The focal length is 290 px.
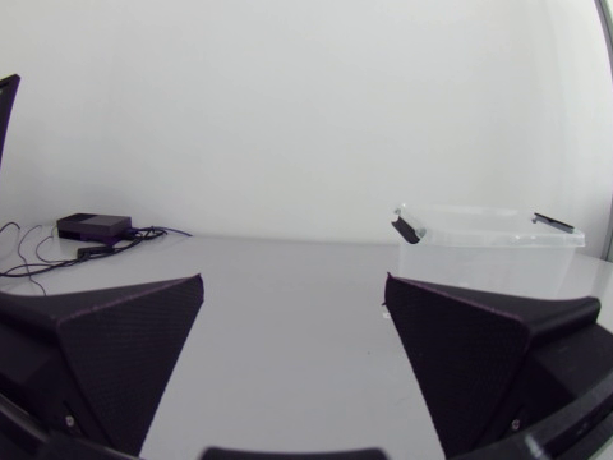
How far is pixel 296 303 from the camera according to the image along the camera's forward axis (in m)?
0.48

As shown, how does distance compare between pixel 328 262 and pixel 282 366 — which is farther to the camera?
pixel 328 262

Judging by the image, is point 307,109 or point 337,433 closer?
point 337,433

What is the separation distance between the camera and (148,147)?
2.433ft

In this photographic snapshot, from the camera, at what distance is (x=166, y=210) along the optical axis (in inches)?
31.19

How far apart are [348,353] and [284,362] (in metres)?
0.09

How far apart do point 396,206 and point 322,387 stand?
0.60 m

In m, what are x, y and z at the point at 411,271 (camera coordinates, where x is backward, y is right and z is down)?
(-0.333, 0.128, 0.052)

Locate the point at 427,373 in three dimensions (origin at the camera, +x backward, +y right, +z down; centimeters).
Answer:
(-7.5, 3.7, 4.4)

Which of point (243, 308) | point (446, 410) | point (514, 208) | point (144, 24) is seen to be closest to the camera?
point (446, 410)

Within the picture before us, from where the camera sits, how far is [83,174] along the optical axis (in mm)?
758

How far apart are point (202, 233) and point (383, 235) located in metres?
0.53

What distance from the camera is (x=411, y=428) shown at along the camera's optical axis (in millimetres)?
228

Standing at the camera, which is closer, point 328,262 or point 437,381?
point 437,381

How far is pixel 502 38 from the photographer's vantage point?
63.9 cm

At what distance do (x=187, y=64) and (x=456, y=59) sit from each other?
0.80m

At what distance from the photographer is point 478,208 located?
17.49 inches

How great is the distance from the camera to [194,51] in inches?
26.29

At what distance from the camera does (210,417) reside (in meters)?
0.24

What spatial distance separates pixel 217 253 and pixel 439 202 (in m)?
0.64

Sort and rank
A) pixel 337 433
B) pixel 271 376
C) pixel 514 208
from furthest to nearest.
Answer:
pixel 514 208
pixel 271 376
pixel 337 433

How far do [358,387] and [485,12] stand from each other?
3.571ft

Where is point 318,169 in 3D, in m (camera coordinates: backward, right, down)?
(-0.764, 0.033, -0.162)
